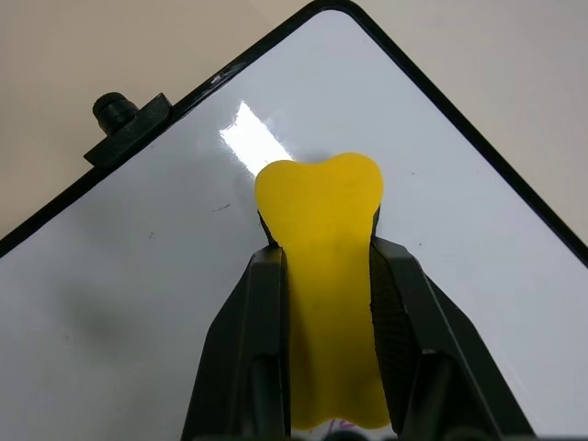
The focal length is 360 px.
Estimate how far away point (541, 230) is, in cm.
11.3
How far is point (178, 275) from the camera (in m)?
0.106
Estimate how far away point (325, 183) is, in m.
0.098
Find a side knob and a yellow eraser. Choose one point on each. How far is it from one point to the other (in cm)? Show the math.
Side knob: pixel (115, 111), depth ≈ 10.1 cm
Yellow eraser: pixel (322, 239), depth ≈ 9.4 cm
Offset in the image plane ≈ 6.7 cm
Depth offset = 10.1 - 9.4 = 0.7 cm
Straight-line distance = √(offset in the image plane² + depth offset²) = √(6.7² + 0.7²) = 6.7 cm
